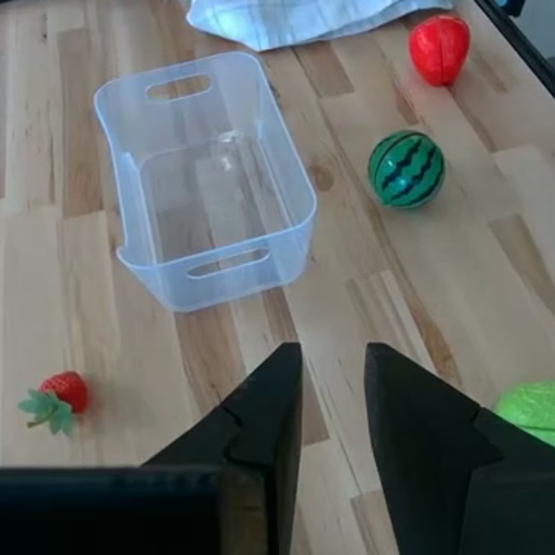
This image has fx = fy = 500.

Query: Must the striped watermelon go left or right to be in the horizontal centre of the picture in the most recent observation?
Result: Left.
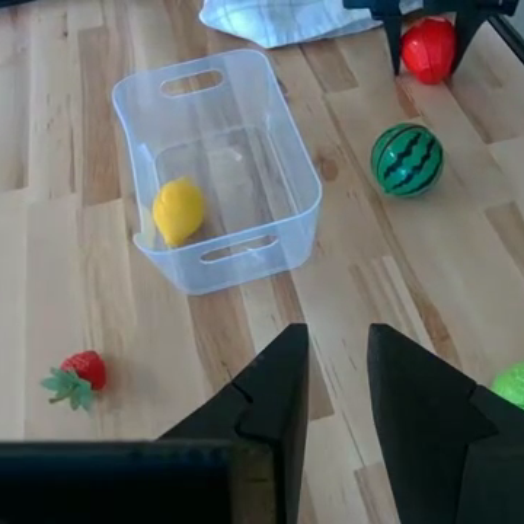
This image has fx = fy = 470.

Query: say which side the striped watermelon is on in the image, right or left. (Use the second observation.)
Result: Right.
